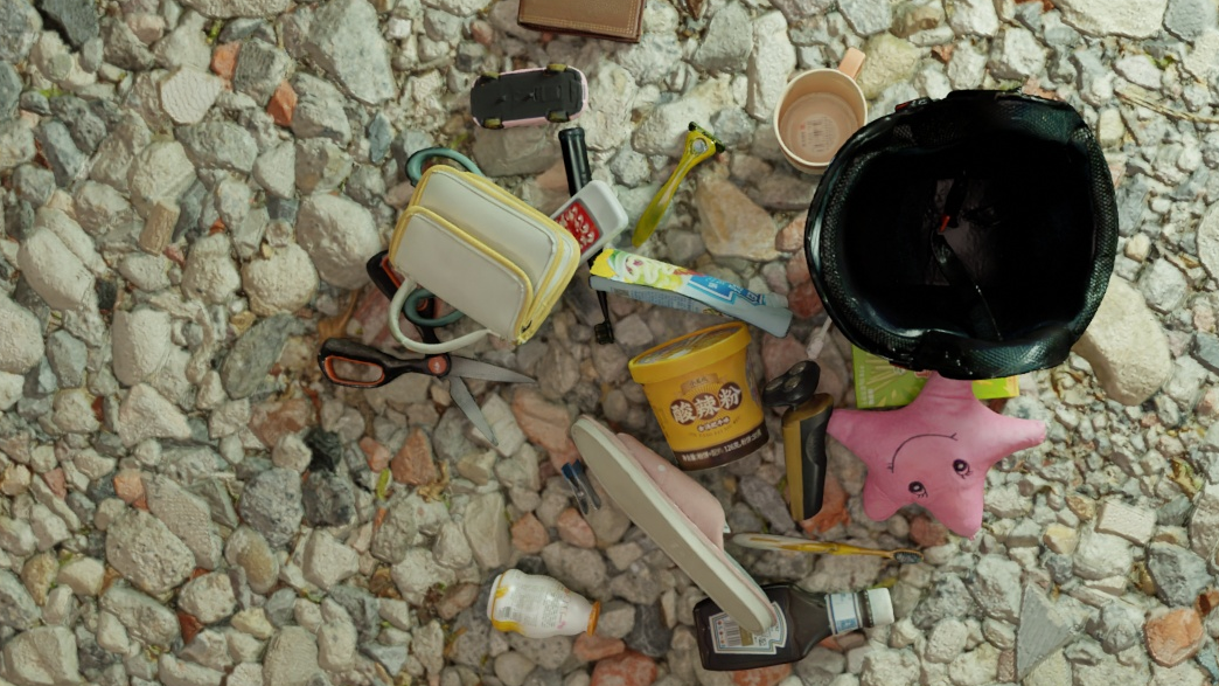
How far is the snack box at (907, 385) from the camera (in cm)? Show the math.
Opposite edges: (851, 364), (1017, 396)
Physical size parallel to the image plane ≈ 16.4 cm
Apparent size = sqrt((1017 - 851)^2 + (396 - 364)^2) = 169 px
Focal length ≈ 1070 px
Distance = focal length * physical size / apparent size = 1070 * 16.4 / 169 = 103.8 cm
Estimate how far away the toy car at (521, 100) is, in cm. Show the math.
Opposite edges: (469, 101), (587, 90)
Physical size parallel to the image plane ≈ 11.5 cm
Apparent size = sqrt((587 - 469)^2 + (101 - 90)^2) = 119 px
Distance = focal length * physical size / apparent size = 1070 * 11.5 / 119 = 103.4 cm
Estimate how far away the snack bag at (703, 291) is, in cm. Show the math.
Opposite edges: (590, 266), (792, 317)
Physical size parallel to the image plane ≈ 19.6 cm
Apparent size = sqrt((792 - 590)^2 + (317 - 266)^2) = 208 px
Distance = focal length * physical size / apparent size = 1070 * 19.6 / 208 = 100.8 cm
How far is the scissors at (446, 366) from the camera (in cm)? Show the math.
Opposite edges: (324, 341), (497, 442)
Physical size parallel to the image plane ≈ 20.3 cm
Apparent size = sqrt((497 - 324)^2 + (442 - 341)^2) = 200 px
Distance = focal length * physical size / apparent size = 1070 * 20.3 / 200 = 108.6 cm
